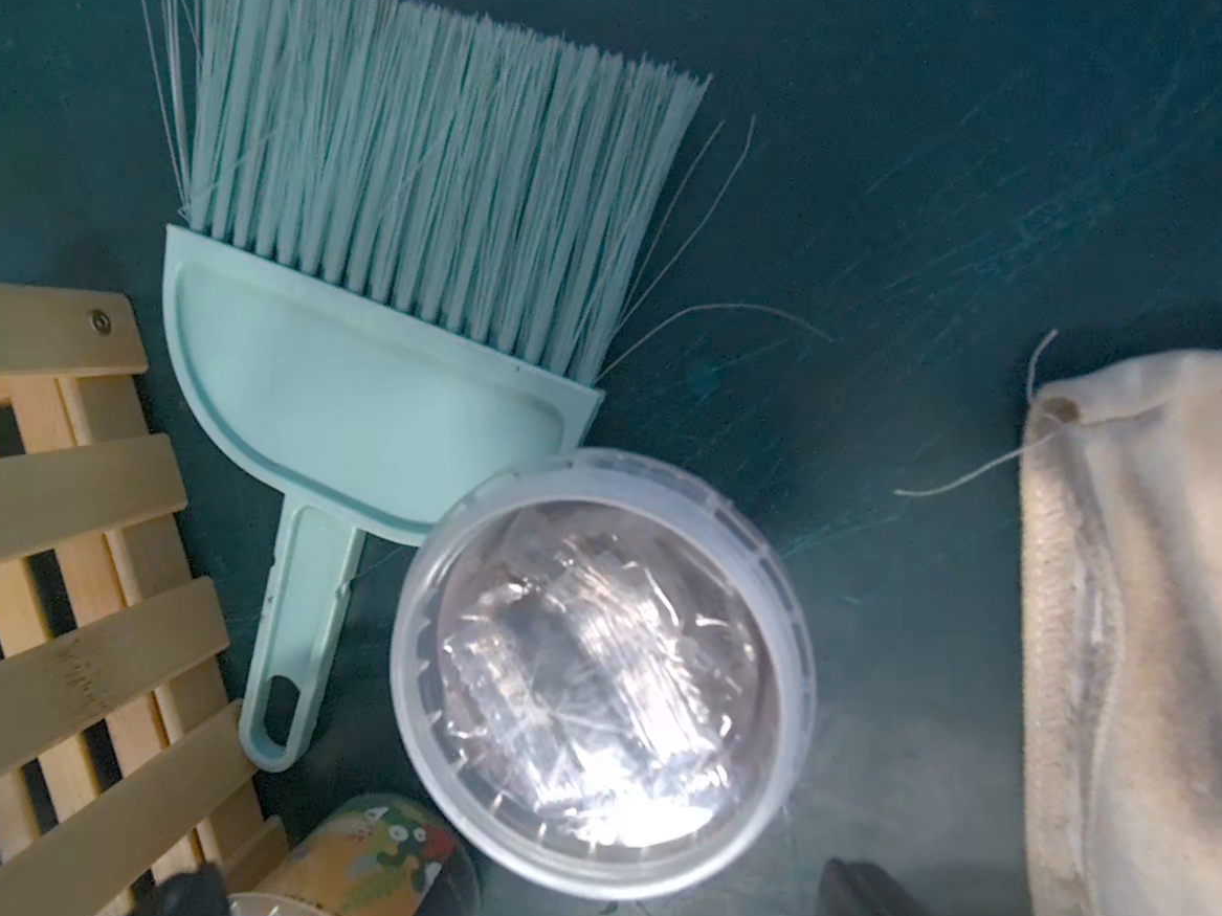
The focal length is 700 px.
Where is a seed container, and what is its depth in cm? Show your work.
Location: (601, 673)
Edges: (510, 472), (696, 884)
Apparent size = √((696 - 510)² + (884 - 472)²) = 452 px
Physical size ≈ 6.9 cm
Distance = focal length · physical size / apparent size = 700 · 6.9 / 452 = 10.7 cm
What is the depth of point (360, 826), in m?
0.186
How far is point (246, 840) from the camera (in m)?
0.212
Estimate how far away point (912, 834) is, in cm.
16.6
